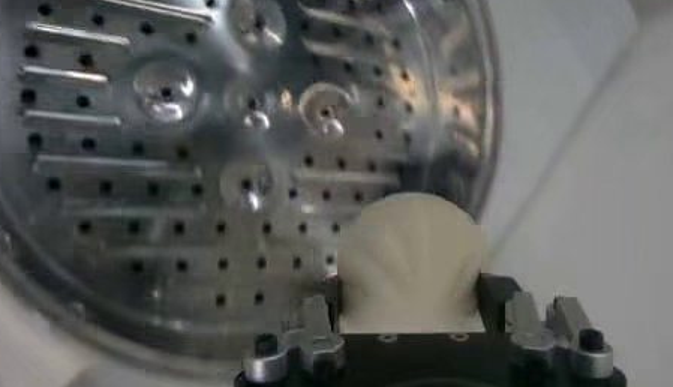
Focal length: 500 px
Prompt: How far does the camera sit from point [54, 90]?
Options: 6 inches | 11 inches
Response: 11 inches

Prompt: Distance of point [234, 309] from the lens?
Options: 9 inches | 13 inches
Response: 13 inches

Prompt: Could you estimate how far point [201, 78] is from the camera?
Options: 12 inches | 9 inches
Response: 12 inches

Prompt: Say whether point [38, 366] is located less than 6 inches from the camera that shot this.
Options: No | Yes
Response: No

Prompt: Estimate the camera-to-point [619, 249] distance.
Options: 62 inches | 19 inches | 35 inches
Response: 19 inches

